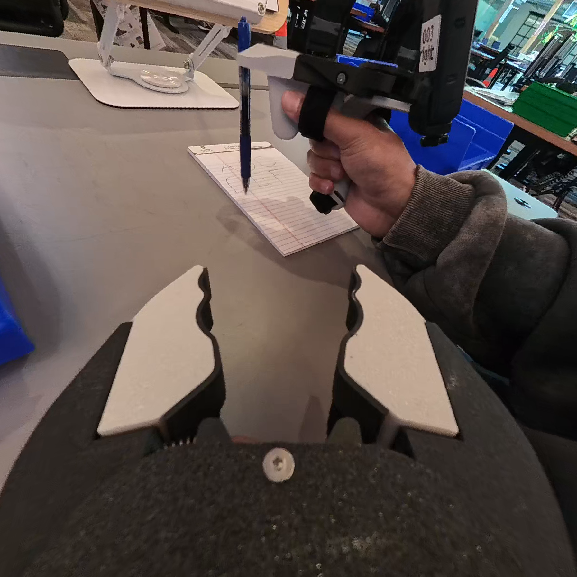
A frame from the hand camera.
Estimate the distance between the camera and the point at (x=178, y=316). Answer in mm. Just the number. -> 90
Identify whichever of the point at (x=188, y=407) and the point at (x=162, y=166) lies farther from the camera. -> point at (x=162, y=166)
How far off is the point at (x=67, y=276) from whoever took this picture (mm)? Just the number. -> 183
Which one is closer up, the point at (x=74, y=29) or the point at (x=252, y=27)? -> point at (x=252, y=27)
